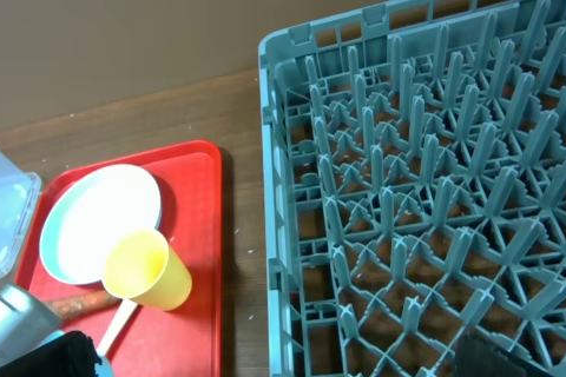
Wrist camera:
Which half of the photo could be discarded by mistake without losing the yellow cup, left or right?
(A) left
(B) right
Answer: B
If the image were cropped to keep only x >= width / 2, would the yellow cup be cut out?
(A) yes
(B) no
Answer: A
